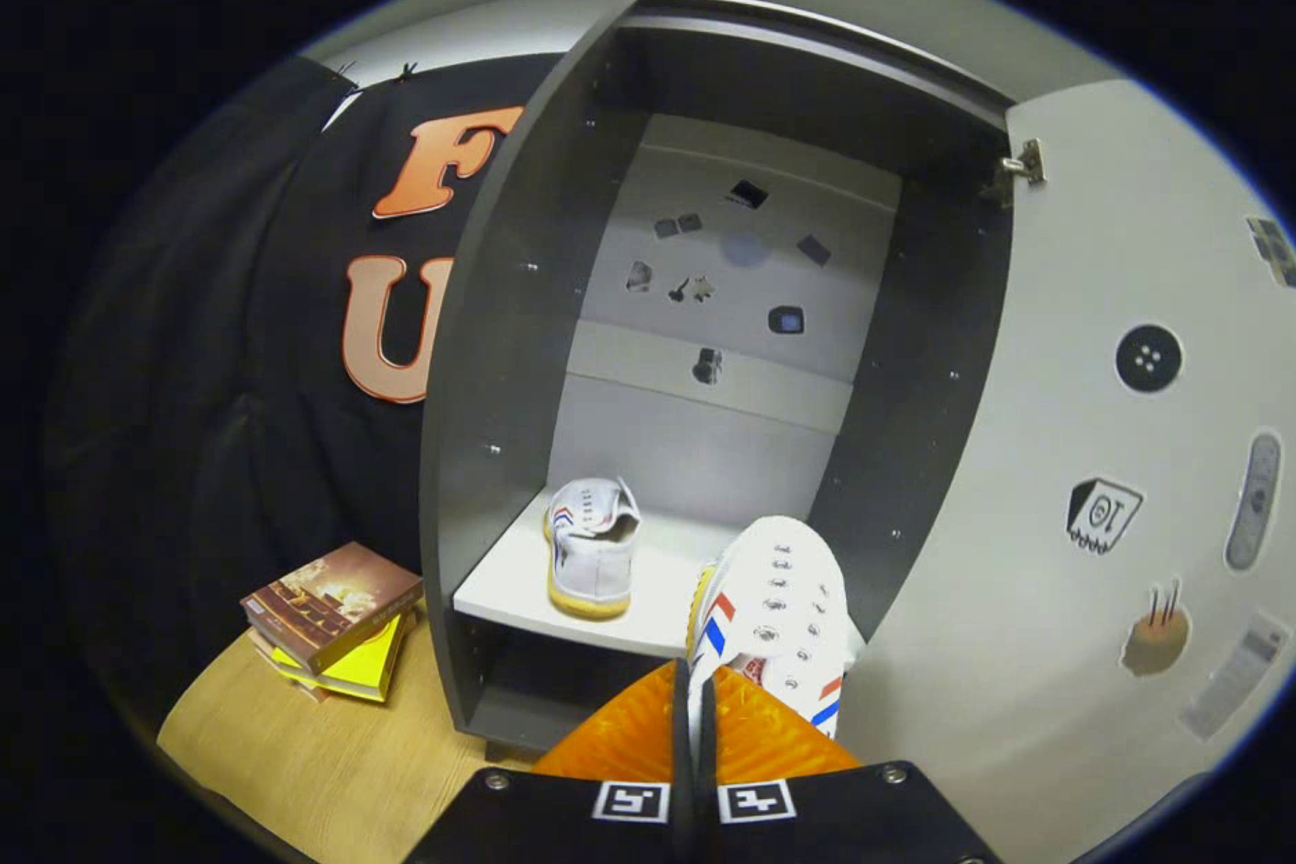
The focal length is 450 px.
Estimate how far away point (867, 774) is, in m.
0.065
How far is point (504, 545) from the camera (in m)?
0.385
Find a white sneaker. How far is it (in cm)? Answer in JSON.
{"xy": [590, 518], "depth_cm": 40.3}
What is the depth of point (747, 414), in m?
0.548
